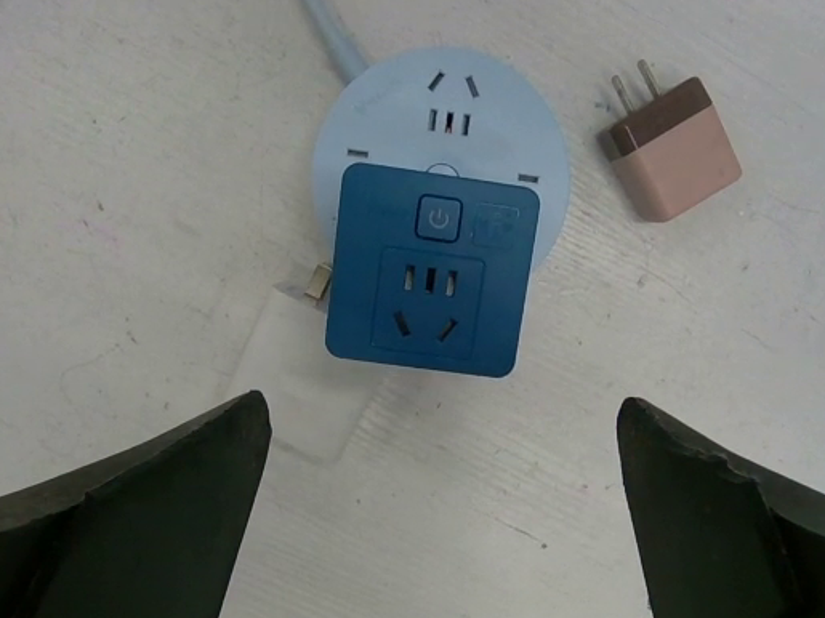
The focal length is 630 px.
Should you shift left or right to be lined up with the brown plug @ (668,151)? right
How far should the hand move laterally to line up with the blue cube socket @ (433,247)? left 0.004 meters
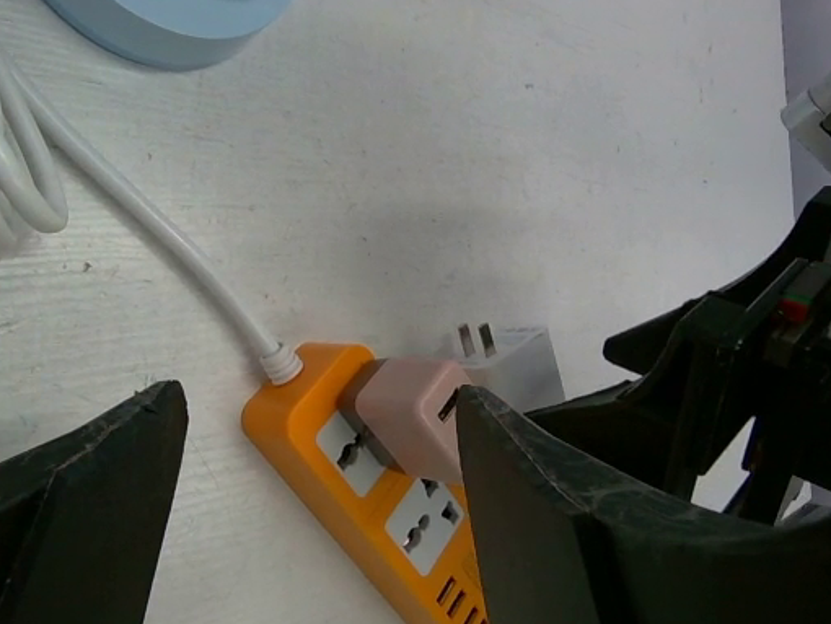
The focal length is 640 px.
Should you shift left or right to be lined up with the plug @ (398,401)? right
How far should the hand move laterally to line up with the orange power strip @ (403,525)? right 0.030 meters
